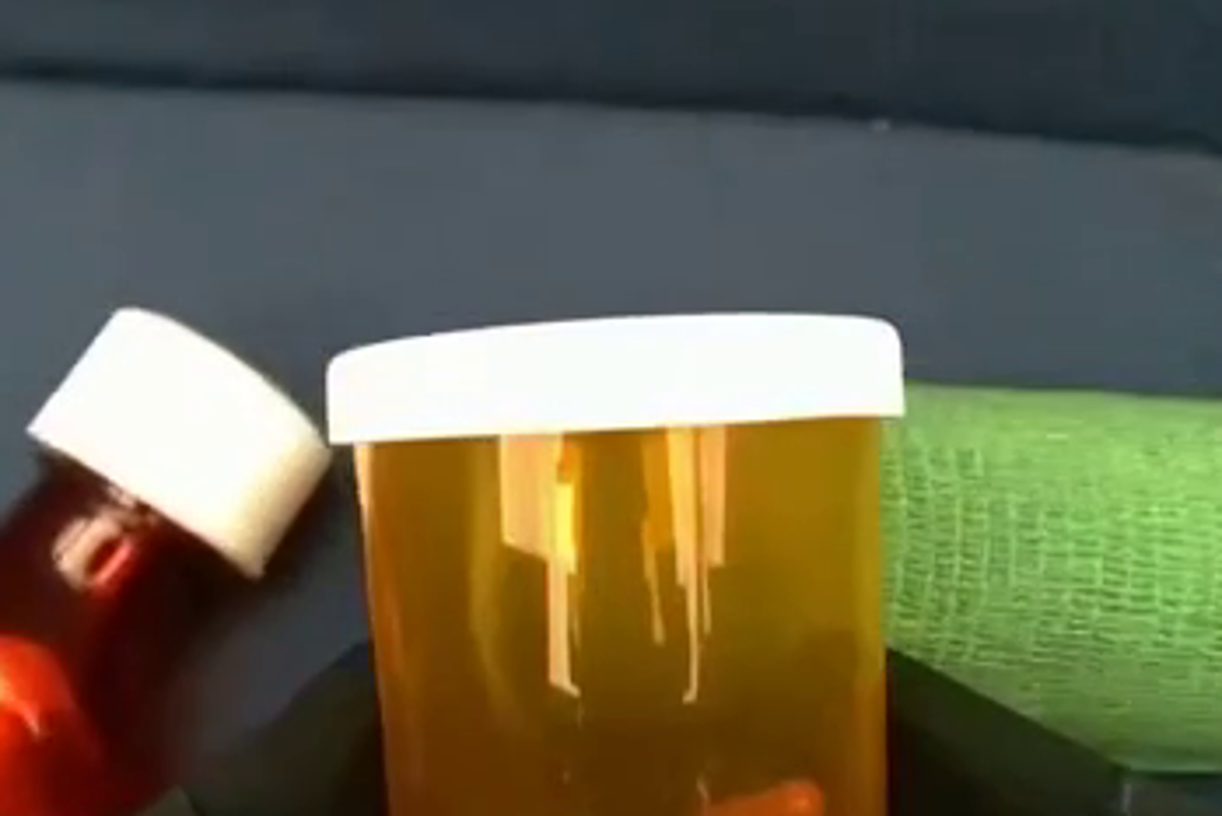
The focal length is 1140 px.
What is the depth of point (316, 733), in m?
0.084
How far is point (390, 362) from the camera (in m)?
0.081
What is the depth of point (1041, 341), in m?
0.147
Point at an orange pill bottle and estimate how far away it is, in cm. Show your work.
Pixel: (621, 712)
Endpoints: (379, 703), (884, 703)
Span in the image = 884 - 379 = 505 px
True span ~ 3.8 cm
Distance = focal length * true span / span in the image = 1140 * 3.8 / 505 = 8.6 cm
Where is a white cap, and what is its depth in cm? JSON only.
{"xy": [611, 376], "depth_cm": 7.6}
